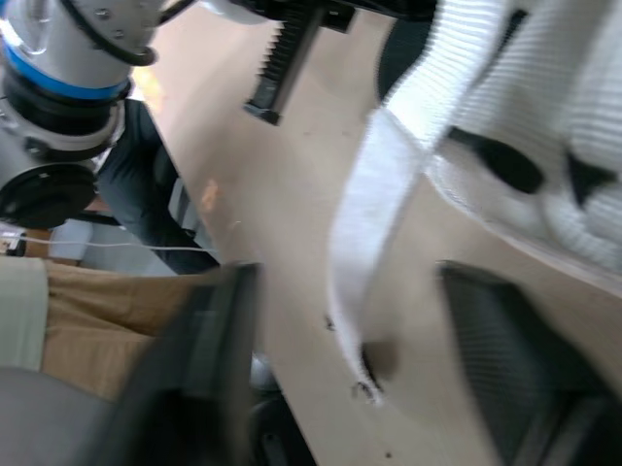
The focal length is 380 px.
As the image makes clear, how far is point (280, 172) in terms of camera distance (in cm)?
21.1

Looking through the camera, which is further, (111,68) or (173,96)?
(173,96)

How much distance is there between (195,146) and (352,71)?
170 mm

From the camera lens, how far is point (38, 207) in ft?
0.792

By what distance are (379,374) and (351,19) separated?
5.57 inches

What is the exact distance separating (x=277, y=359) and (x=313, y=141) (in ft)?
0.356

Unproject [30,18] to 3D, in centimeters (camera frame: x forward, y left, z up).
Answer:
(17.8, 13.3, 10.2)

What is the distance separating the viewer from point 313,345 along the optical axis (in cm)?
15.7

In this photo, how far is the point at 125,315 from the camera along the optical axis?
787mm

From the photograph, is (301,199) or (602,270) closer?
(602,270)

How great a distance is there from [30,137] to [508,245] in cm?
25.0

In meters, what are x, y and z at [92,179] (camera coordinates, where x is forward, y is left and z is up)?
(0.258, 0.150, 0.038)

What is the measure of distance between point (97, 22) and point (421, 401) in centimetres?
21.0

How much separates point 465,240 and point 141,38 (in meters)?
0.184

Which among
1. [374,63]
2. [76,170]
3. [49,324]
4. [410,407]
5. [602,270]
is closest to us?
[602,270]

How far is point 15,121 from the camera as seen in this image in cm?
21.1

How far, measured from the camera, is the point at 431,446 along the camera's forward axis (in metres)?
0.110

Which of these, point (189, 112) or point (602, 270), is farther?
point (189, 112)

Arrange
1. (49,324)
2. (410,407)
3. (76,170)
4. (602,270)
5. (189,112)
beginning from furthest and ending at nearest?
(49,324), (189,112), (76,170), (410,407), (602,270)

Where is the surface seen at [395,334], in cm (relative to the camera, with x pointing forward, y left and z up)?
(12.9, -2.8, -3.4)

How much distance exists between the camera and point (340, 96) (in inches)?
7.37

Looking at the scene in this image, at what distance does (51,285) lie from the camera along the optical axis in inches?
29.36

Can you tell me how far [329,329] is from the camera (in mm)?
152
